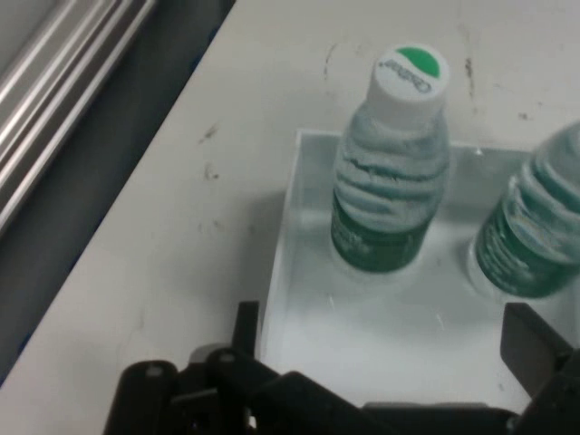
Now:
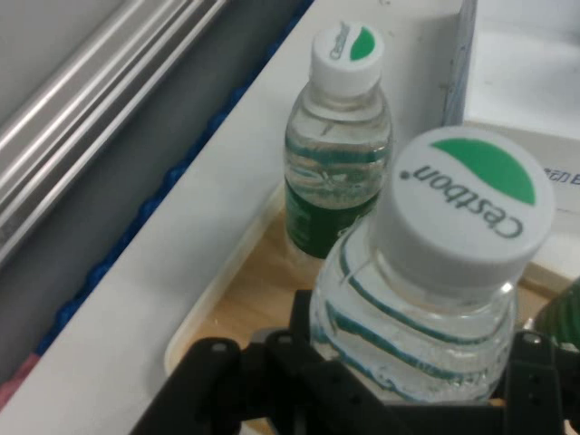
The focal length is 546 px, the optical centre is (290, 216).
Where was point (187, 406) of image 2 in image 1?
on the gripper
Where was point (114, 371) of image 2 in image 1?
out of view
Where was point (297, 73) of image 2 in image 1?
[105, 307]
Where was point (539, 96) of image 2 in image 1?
[399, 318]
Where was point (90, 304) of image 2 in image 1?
out of view
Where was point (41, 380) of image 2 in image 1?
out of view
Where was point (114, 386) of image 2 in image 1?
out of view
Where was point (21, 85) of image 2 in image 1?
out of view
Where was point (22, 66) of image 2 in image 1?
out of view
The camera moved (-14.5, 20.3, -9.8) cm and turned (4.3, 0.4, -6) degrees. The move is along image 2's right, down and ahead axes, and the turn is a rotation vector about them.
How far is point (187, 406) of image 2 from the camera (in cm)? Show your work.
In image 1: it moves with the camera, so can't triangulate
Depth by eye ≈ 10.7 cm
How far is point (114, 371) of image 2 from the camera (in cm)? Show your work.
In image 1: out of view, so can't triangulate
Depth by eye ≈ 35.7 cm
